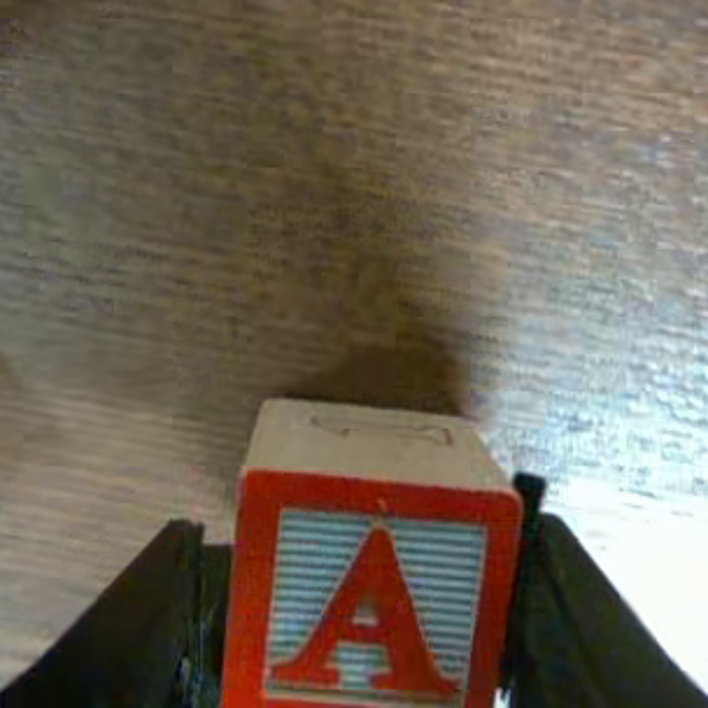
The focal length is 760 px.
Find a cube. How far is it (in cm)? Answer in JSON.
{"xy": [380, 506], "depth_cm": 8.0}
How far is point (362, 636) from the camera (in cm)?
8.2
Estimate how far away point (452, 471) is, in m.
0.085
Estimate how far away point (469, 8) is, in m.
0.092
